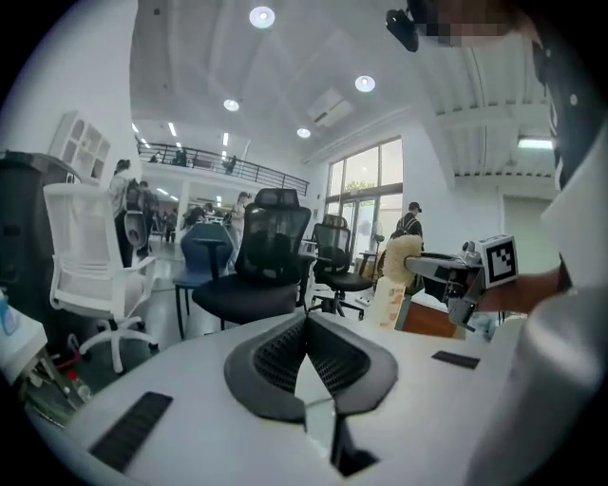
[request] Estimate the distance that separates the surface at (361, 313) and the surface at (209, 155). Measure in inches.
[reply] ~262.4in
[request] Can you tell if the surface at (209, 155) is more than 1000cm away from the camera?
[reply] Nope
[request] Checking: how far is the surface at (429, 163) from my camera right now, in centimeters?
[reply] ~252.4cm
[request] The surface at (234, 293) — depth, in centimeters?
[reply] ~64.9cm
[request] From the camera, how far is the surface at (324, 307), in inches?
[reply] ~57.3in
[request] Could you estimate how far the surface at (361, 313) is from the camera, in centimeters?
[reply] ~147.3cm
